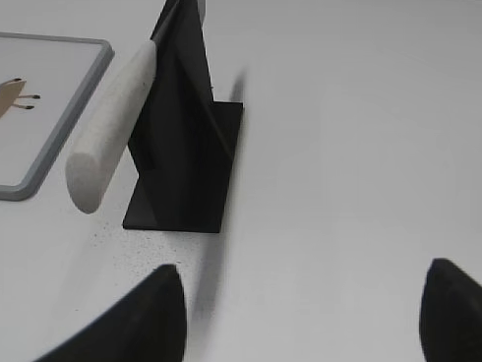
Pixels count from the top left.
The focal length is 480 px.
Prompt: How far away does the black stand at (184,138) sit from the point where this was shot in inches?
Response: The black stand at (184,138) is at a depth of 14.9 inches.

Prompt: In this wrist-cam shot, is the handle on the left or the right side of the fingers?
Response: From the hand's current position, the handle is to the left.

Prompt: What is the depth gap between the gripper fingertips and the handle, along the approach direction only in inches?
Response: Along the tool axis, the handle sits beyond the tool tip by 5.5 inches.

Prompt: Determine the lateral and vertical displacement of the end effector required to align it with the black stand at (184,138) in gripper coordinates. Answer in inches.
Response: To line the gripper up with the black stand at (184,138) in its own frame, it should move 3.6 inches left and 1.6 inches down.

